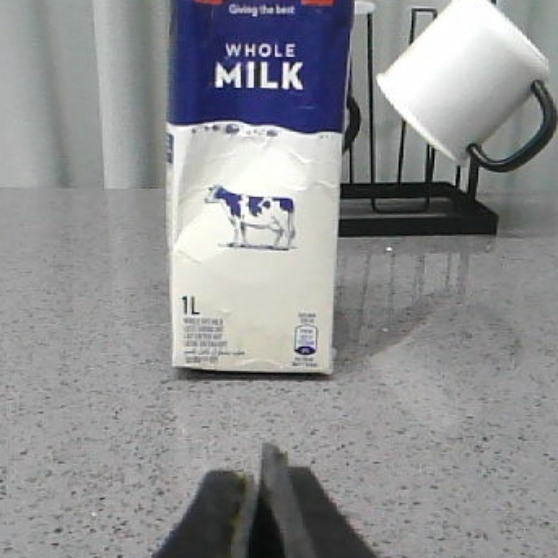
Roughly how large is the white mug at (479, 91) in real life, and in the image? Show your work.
Real size ≈ 11.3 cm
Endpoints: (420, 34), (539, 149)
Size in pixels = √((539 - 420)² + (149 - 34)²) = 165 px
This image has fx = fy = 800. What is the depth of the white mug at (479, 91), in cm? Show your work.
Depth = focal length · real size / size in pixels = 800 · 11.3 / 165 = 54.8 cm
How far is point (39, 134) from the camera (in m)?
0.745
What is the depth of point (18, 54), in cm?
71.5
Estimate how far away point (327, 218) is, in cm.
33.7
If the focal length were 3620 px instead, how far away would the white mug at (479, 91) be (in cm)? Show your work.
Depth = focal length · real size / size in pixels = 3620 · 11.3 / 165 = 247.9 cm
